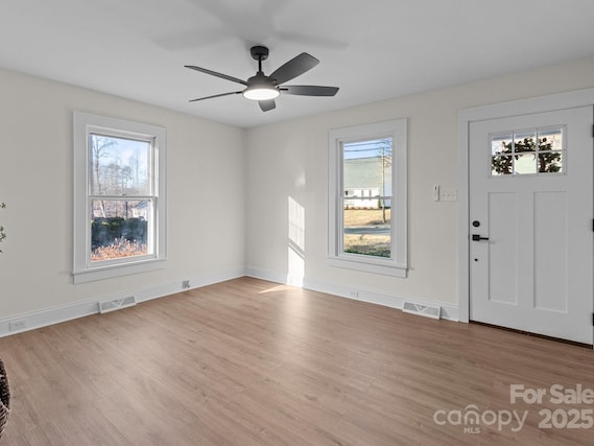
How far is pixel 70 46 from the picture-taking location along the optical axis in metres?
2.78

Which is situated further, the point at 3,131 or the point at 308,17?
the point at 3,131

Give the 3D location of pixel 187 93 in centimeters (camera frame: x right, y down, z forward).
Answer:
(-132, -155, 400)

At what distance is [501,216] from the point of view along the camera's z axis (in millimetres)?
3599

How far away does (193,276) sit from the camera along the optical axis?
5.10m

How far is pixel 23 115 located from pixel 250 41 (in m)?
2.49

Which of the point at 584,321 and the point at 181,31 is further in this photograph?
the point at 584,321

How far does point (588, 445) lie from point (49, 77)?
525cm

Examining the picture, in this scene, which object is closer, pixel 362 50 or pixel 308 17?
pixel 308 17

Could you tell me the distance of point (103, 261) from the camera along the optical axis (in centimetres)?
411

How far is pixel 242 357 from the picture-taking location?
2.90 meters

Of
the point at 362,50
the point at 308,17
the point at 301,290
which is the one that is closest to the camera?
the point at 308,17

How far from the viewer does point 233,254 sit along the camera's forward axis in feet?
19.0

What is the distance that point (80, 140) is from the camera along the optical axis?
3758mm

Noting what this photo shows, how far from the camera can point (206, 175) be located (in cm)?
525

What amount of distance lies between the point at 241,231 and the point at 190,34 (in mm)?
3654

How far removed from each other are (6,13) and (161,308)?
3.17 m

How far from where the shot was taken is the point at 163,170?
4625mm

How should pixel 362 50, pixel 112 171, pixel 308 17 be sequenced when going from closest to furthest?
pixel 308 17
pixel 362 50
pixel 112 171

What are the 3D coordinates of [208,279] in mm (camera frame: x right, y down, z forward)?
(-1414, 895, 5311)

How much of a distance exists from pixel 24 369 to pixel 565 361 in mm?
4426

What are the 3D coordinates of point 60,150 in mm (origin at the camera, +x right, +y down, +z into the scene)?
(-2611, -793, 3618)

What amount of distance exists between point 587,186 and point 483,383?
208 cm
